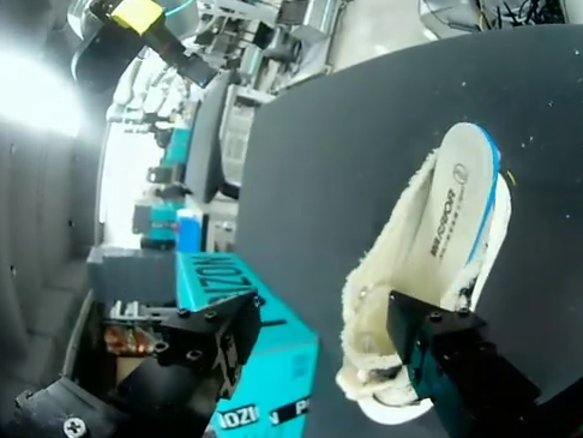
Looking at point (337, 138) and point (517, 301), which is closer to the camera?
point (517, 301)

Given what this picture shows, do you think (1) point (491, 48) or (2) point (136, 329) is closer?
(1) point (491, 48)

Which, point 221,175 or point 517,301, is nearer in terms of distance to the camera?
point 517,301

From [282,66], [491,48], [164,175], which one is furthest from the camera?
[164,175]

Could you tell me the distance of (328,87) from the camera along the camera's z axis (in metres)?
0.36

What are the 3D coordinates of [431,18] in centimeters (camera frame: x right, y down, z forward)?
(47.8, -73.4, 59.8)

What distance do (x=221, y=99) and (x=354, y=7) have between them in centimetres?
130.7

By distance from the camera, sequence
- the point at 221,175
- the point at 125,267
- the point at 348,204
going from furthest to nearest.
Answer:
the point at 125,267
the point at 221,175
the point at 348,204

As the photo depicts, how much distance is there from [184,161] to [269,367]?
256.4 cm

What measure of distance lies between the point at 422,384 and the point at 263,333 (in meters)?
0.30

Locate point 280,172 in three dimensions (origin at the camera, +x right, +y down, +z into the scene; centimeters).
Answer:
(-2.2, -8.8, 47.3)

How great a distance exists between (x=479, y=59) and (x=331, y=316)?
348mm

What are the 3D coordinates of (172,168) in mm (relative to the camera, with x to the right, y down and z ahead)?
(-2272, -909, 4339)

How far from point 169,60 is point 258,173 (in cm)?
37.1

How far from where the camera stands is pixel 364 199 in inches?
11.10

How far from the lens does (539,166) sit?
0.381 ft

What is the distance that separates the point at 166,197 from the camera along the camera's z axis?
174.50 inches

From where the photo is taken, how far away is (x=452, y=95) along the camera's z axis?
0.18 m

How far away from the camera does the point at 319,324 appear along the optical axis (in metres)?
0.34

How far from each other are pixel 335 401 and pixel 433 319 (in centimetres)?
32.2

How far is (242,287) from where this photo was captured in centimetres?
47.0

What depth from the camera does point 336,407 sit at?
0.30m

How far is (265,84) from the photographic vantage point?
256.3 cm
